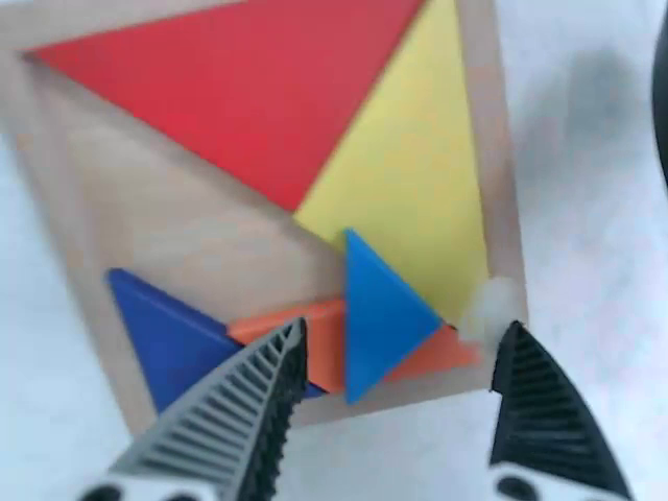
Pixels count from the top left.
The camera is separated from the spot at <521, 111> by 13 centimeters.
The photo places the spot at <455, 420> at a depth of 15 centimeters.
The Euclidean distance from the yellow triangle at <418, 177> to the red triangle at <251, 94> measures 5 centimeters.
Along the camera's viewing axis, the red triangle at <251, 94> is 12 centimeters out.
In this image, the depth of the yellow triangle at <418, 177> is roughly 13 centimeters.
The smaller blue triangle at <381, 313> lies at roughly 13 centimeters from the camera.
